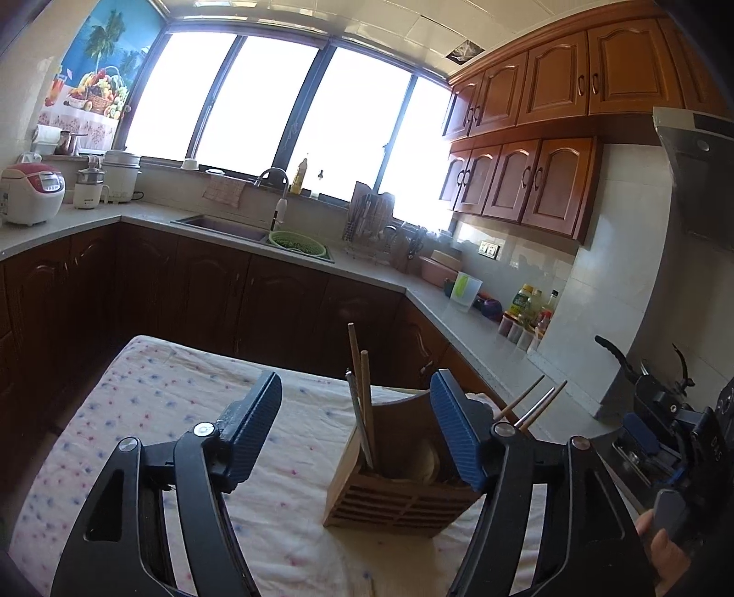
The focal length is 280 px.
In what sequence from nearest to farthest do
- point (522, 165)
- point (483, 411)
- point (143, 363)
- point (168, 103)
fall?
point (483, 411) → point (143, 363) → point (522, 165) → point (168, 103)

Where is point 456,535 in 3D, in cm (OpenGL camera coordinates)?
(13.2, -30.0, -25.2)

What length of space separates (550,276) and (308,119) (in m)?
1.716

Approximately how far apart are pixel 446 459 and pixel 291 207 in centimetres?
159.1

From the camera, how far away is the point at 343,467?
246mm

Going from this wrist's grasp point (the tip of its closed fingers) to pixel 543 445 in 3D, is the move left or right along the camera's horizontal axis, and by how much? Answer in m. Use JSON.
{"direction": "right", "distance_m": 0.061}

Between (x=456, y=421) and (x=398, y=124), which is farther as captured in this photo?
(x=398, y=124)

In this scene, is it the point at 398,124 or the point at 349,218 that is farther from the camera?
the point at 398,124

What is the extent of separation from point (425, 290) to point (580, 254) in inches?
30.96

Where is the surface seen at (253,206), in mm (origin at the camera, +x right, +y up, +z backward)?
(-595, 565, -1545)

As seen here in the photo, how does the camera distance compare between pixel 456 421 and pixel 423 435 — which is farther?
pixel 423 435

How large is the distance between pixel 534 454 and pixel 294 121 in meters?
2.004

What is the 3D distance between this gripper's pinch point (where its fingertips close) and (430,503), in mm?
202

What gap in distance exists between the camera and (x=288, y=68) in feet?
4.698

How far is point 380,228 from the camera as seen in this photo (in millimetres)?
1539

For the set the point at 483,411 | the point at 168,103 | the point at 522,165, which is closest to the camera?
the point at 483,411

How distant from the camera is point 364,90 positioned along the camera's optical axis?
1578 mm

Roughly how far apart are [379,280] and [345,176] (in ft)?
2.971

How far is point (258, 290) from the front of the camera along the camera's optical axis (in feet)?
3.938

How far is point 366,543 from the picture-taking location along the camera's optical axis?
22.8 centimetres

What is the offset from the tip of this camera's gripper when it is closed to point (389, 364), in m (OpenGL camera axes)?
(0.165, -0.254, -1.136)

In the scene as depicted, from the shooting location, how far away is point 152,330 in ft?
3.827

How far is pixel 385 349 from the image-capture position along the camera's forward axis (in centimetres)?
134.8

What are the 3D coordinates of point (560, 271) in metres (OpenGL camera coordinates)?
(0.935, 0.137, -1.020)

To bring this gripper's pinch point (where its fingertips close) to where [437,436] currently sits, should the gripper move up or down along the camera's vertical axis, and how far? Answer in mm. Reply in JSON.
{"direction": "down", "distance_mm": 103}

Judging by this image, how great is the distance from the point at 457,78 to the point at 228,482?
2208 mm

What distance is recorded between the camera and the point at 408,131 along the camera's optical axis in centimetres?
173.0
